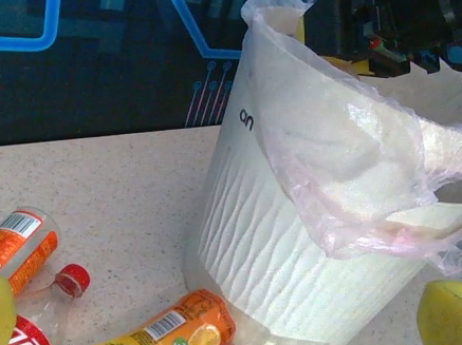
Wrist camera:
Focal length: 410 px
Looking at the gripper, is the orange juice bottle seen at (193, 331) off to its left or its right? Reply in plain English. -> Left for the orange juice bottle seen at (193, 331).
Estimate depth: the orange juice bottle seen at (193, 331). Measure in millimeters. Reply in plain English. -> Close to 356 mm.
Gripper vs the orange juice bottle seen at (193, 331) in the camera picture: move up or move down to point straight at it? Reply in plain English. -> Looks like down.
